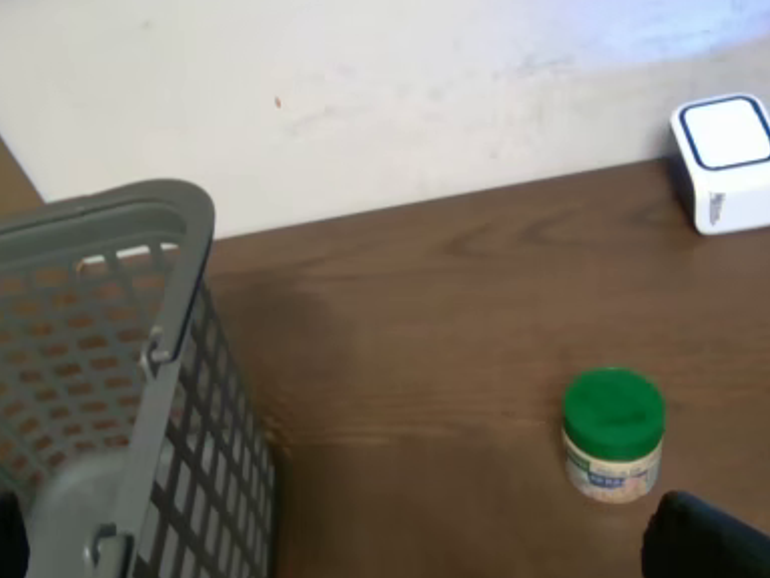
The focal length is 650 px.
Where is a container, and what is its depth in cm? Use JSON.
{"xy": [612, 432], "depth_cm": 43.4}
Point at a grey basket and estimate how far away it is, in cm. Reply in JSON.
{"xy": [15, 364], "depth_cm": 52.7}
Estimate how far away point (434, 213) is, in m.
0.79
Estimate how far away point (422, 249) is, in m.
0.74
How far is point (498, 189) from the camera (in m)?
0.79
